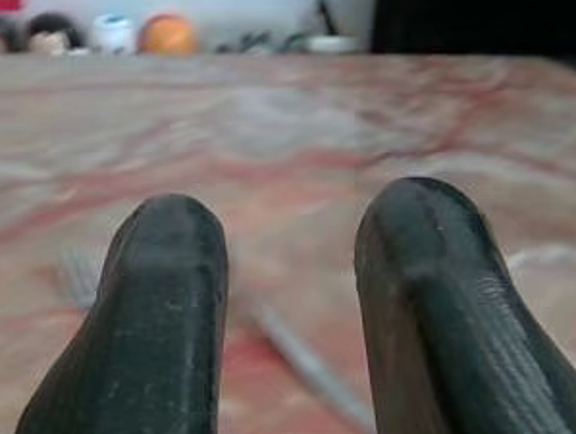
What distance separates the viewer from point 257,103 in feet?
2.458

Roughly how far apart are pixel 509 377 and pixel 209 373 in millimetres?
25

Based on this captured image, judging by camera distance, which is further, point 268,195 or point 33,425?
point 268,195

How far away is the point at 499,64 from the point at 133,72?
1.502 feet

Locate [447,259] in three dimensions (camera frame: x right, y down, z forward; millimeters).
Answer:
(16, 4, 79)

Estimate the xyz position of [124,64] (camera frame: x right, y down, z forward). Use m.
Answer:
(-0.186, -0.174, 0.868)

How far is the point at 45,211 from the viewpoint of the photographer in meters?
0.490

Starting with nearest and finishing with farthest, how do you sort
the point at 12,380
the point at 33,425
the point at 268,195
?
1. the point at 33,425
2. the point at 12,380
3. the point at 268,195

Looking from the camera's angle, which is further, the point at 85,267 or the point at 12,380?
the point at 85,267

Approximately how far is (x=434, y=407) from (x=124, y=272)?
33 millimetres

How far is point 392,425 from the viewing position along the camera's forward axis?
8.6cm

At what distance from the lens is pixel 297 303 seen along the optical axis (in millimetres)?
411

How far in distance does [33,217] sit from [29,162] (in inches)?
3.62

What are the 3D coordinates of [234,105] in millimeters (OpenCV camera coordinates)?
(-51, -108, 737)

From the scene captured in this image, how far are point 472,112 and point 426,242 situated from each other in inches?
28.47

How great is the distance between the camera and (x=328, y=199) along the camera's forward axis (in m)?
0.539

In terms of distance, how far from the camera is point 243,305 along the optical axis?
40.4cm

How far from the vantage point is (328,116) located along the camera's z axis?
72.2 cm

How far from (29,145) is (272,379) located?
0.336 meters

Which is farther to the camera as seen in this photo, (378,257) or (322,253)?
(322,253)

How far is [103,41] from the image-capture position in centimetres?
131.8

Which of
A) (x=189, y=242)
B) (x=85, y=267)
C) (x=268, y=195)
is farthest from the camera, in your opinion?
(x=268, y=195)

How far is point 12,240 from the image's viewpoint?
1.484ft
